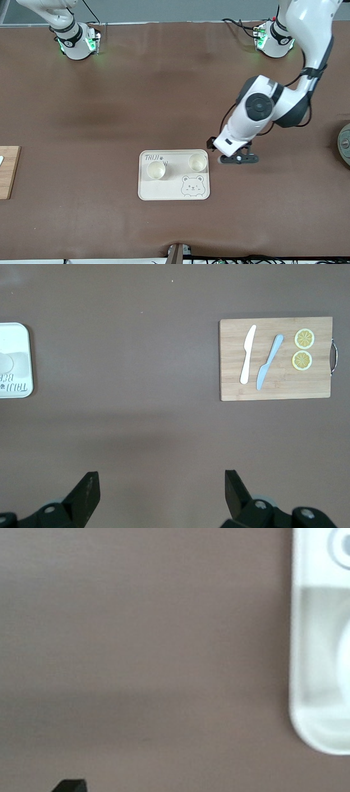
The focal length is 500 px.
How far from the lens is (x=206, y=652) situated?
0.32m

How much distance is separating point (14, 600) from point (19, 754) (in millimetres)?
98

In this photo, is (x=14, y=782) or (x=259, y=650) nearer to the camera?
(x=259, y=650)

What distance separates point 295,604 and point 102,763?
0.525 feet

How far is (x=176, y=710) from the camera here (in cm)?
32.5

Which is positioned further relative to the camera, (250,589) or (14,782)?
(14,782)

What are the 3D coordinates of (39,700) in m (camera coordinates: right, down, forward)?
(-0.083, 0.024, 0.334)

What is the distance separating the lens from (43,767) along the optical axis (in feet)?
1.12

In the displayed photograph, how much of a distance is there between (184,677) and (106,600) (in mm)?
68

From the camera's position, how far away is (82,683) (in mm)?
329

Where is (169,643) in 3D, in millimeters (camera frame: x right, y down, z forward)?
(-3, -10, 317)

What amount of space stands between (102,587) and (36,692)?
79 mm

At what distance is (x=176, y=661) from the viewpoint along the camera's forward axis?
1.045ft

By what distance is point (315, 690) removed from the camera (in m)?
0.30

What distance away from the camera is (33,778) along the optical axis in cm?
34.5

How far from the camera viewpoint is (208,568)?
0.30 metres

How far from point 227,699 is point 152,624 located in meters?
0.07

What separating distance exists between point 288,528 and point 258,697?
4.26 inches

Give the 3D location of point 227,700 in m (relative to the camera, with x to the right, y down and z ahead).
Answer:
(0.035, 0.026, 0.319)

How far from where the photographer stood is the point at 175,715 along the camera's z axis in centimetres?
32.5
